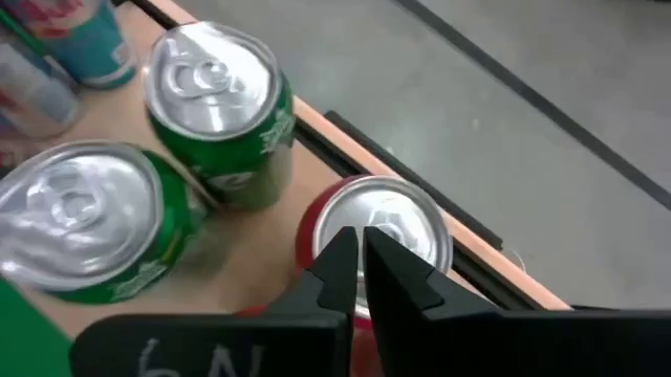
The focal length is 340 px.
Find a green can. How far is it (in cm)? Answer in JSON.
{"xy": [217, 90], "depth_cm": 13.3}
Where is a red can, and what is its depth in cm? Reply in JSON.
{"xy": [369, 200], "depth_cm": 12.5}
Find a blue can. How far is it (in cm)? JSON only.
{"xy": [73, 24], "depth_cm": 19.4}
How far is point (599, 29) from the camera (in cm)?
154.0
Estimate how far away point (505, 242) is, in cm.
117.2
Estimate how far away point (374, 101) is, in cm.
126.6
